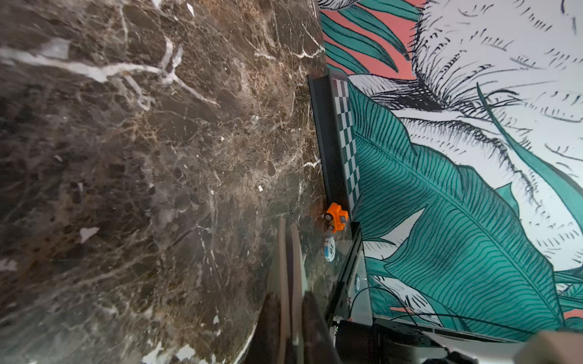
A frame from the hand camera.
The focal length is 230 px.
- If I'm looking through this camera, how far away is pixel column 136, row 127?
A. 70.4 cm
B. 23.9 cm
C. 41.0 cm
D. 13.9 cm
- D
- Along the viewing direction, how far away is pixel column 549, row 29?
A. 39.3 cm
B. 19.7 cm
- A
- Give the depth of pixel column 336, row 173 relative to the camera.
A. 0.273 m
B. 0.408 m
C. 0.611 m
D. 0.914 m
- B
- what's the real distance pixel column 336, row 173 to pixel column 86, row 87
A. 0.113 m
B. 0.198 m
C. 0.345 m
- C
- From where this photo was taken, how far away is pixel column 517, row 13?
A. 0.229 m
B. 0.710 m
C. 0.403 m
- C
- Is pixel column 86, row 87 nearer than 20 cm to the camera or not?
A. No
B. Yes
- B
